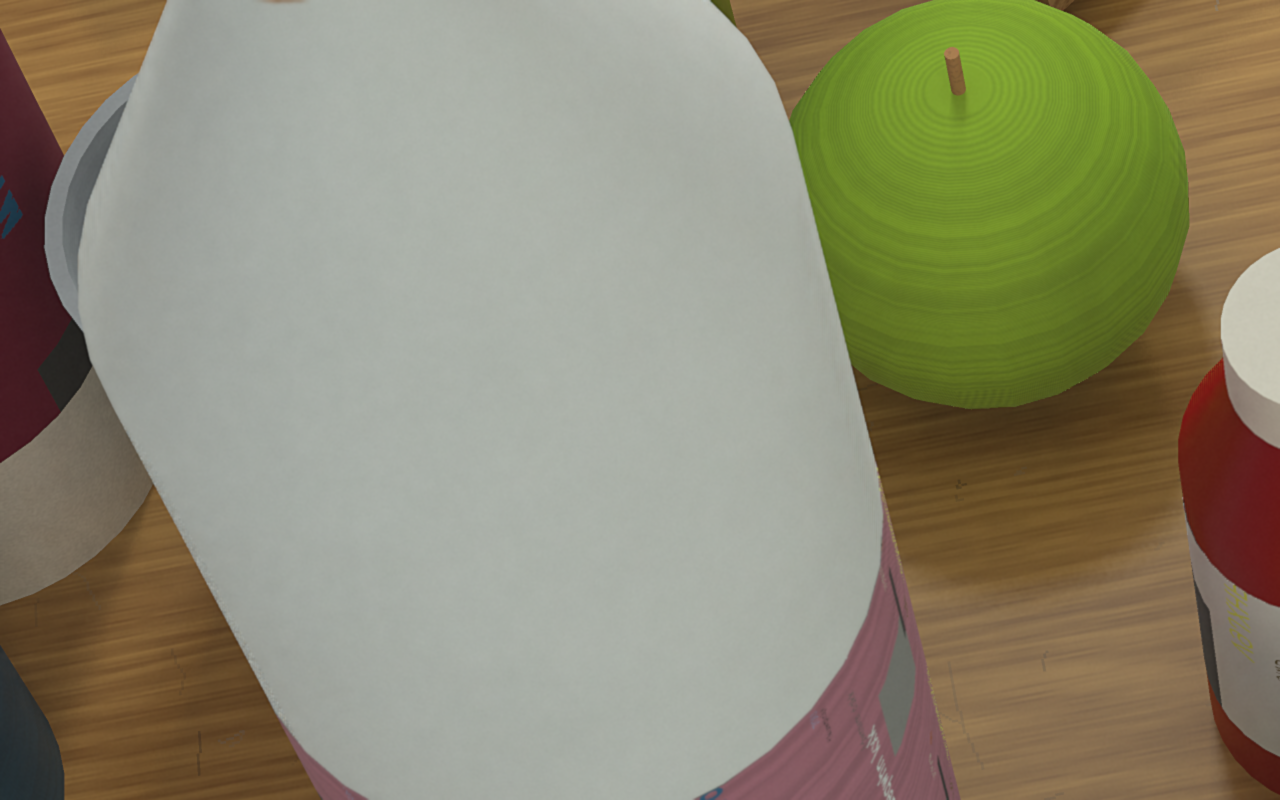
Seen from the camera, of the surface at (x=602, y=703) and the surface at (x=971, y=49) the further one is the surface at (x=971, y=49).
Seen from the camera, the surface at (x=1252, y=471) lies at a depth of 24.7 inches.
The surface at (x=1245, y=341) appears at a camera distance of 24.2 inches.
The depth of the surface at (x=630, y=393) is 18.7 inches.
In this image, the depth of the surface at (x=646, y=648) is roughly 20.1 inches.
The surface at (x=871, y=378) lies at roughly 28.8 inches from the camera.
A string stretched from the surface at (x=630, y=393) to the surface at (x=971, y=49) would measure 9.7 inches.
